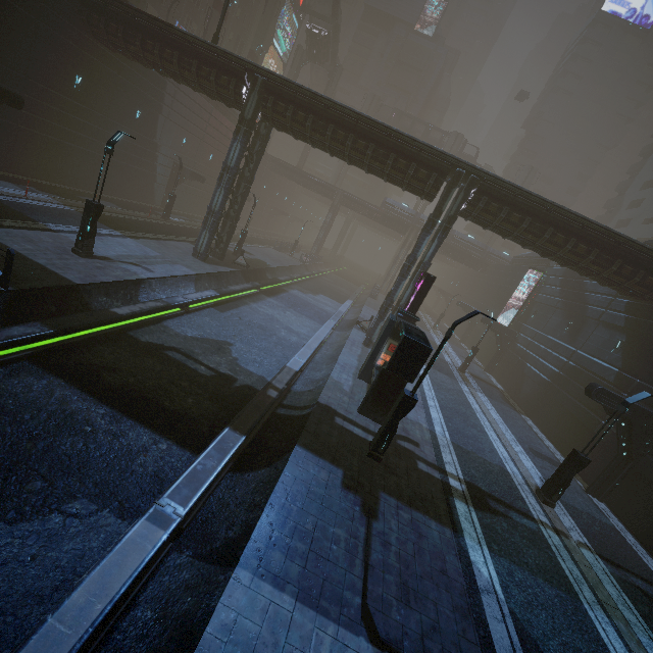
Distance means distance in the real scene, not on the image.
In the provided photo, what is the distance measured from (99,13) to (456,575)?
3336cm

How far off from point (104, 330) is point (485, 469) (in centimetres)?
1585

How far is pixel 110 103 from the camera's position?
83.8ft

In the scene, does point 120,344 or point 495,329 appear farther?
point 495,329

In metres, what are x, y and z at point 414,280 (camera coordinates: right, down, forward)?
(5.55, -2.92, 20.53)

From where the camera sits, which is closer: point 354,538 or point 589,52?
point 354,538

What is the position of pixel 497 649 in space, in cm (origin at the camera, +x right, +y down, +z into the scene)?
(343, 649, 656)

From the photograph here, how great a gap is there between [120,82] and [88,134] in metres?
4.81

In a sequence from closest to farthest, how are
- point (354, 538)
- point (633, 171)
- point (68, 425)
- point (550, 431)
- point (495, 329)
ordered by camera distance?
point (354, 538) → point (68, 425) → point (550, 431) → point (495, 329) → point (633, 171)

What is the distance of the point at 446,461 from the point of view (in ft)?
41.4

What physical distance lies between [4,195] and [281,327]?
16.3 metres

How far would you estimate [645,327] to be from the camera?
18500 millimetres

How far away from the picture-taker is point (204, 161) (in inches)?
1538

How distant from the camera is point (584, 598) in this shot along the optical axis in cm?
909

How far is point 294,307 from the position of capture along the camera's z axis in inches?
1070

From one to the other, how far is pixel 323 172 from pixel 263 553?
8255cm

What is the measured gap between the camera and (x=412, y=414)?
50.1 ft

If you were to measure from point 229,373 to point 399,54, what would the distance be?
83.6 metres

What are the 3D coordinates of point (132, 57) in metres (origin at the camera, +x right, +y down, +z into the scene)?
(-12.92, -17.87, 21.70)

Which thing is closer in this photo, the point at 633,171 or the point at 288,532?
the point at 288,532

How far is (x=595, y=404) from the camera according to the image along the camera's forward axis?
1914 centimetres

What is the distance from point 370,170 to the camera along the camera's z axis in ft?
68.2

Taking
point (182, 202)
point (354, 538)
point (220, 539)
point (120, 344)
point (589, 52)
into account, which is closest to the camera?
point (220, 539)
